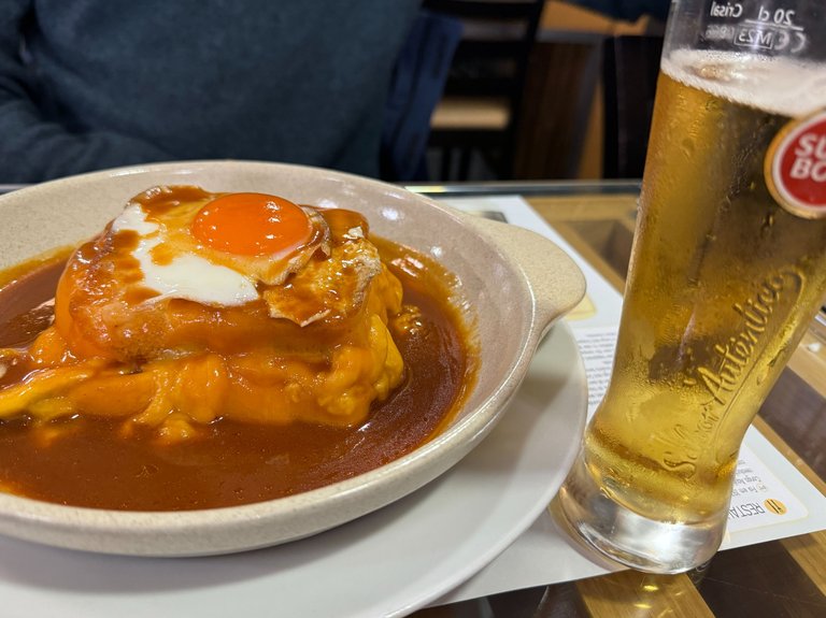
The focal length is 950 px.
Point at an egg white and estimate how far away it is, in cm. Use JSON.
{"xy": [183, 269], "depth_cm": 32.8}
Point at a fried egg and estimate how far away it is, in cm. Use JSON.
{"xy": [218, 245], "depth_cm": 33.5}
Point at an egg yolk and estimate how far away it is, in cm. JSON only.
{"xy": [252, 225], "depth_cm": 34.1}
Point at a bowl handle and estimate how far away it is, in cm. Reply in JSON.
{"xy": [538, 268], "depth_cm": 35.4}
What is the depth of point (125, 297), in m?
0.32
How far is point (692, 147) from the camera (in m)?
0.27
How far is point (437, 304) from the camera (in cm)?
37.7
